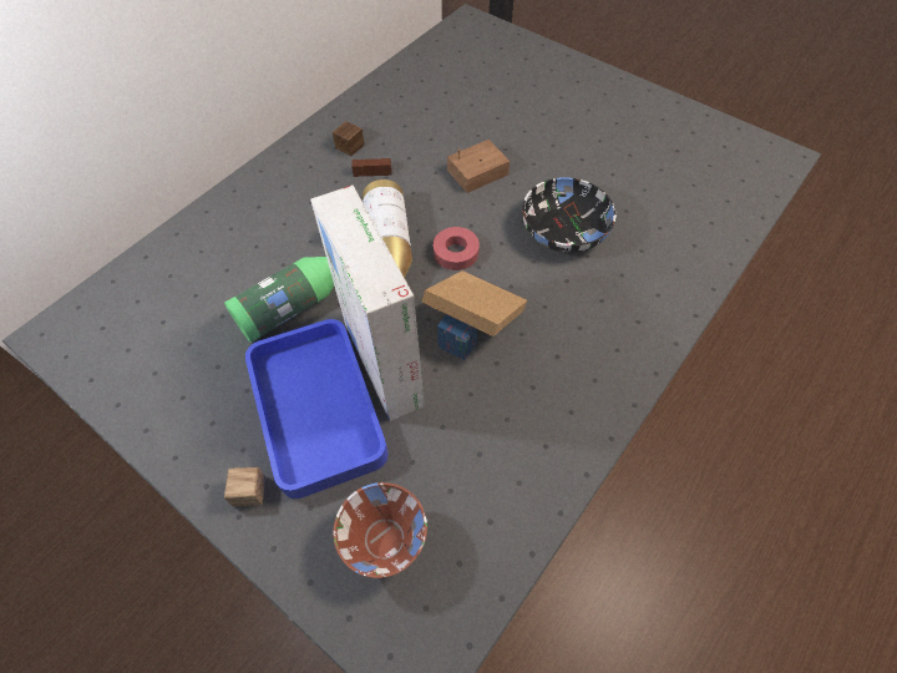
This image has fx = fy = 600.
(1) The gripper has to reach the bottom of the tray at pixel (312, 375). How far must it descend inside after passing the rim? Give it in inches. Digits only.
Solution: 1.0
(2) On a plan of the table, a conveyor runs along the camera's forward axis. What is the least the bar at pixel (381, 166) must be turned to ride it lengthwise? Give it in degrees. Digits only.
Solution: 88
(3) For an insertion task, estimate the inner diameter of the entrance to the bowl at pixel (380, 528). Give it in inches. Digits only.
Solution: 3.7
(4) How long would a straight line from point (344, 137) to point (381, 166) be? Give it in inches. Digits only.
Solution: 3.2
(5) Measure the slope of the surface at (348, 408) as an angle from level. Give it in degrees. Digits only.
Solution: 0
